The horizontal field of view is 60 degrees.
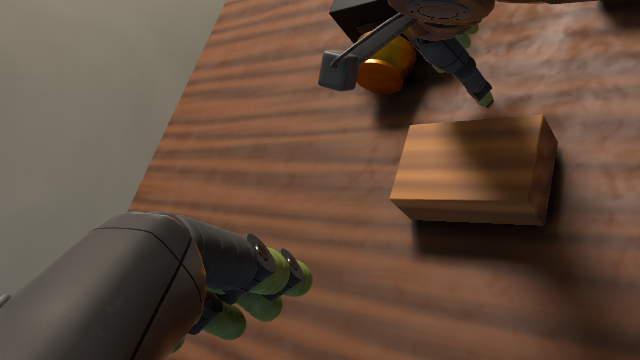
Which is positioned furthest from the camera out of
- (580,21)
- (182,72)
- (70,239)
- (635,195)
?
(182,72)

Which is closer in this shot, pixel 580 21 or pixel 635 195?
pixel 635 195

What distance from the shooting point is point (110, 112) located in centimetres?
167.1

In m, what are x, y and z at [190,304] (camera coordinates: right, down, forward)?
(-0.028, 0.027, 0.120)

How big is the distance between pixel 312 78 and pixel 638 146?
456 millimetres

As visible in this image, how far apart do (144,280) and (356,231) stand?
20.61 inches

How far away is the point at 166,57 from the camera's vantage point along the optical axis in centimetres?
182.7

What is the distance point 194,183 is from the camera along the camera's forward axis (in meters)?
0.861

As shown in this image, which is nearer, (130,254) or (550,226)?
(130,254)

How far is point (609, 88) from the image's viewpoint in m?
0.531

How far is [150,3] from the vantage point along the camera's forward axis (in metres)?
1.781

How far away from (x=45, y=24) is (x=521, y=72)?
4.532 feet

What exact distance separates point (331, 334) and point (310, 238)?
12.6 cm

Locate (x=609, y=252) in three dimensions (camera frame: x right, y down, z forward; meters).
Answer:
(0.241, 0.060, 0.459)

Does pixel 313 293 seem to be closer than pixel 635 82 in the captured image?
No

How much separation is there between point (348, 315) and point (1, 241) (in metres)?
1.211

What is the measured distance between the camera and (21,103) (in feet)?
4.833

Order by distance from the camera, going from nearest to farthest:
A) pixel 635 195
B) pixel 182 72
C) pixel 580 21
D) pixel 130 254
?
pixel 130 254, pixel 635 195, pixel 580 21, pixel 182 72

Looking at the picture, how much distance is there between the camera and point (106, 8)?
1.664 m

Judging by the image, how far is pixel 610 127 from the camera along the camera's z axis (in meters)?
0.511

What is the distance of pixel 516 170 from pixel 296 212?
29.6 centimetres

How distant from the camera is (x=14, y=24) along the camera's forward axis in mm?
1461

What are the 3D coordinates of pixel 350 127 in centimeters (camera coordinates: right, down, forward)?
(4.0, -6.8, 71.6)
